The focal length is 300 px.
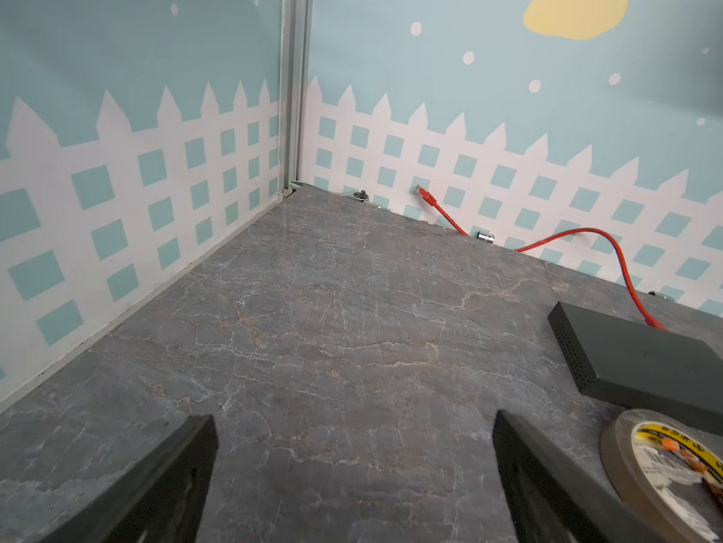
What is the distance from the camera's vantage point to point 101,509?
5.9 cm

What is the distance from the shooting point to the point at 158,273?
0.318m

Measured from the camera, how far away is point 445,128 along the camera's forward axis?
467 millimetres

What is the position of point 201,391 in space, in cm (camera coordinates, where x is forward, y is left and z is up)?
(22.3, 11.9, -8.3)

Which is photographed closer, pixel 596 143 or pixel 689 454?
pixel 689 454

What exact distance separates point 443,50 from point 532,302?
0.342 metres

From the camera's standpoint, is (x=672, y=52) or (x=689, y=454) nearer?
(x=689, y=454)

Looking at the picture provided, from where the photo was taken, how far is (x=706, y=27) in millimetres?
349

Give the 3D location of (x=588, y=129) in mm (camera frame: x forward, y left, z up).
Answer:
(422, -310, 183)

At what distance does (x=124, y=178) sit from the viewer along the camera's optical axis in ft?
0.858

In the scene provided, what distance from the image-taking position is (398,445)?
22.2cm

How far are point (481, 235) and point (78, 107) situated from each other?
51.9 centimetres

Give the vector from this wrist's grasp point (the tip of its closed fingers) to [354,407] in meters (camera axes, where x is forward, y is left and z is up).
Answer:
(0.141, 0.002, -0.050)

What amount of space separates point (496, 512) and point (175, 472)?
208 mm

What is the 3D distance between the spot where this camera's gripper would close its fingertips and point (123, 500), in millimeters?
58

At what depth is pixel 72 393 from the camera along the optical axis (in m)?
0.205

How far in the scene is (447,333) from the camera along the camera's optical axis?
0.318m

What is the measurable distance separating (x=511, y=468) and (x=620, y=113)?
0.498 m

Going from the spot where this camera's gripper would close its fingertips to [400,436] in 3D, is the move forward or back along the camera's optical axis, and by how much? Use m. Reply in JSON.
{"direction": "forward", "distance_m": 0.131}

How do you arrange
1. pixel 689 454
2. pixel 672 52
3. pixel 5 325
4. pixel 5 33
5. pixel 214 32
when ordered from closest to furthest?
pixel 5 33 → pixel 5 325 → pixel 689 454 → pixel 214 32 → pixel 672 52

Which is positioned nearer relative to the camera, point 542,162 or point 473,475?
point 473,475

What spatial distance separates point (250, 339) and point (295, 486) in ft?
0.385

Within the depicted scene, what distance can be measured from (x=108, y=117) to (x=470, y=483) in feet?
1.242

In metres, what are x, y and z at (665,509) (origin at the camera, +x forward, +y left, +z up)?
(0.209, -0.198, -0.145)

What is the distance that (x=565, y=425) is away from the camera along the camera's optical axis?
263mm

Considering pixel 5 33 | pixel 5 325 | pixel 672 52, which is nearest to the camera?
pixel 5 33

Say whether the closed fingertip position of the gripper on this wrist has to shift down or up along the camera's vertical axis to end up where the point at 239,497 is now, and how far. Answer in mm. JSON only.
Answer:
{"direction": "down", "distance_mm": 77}
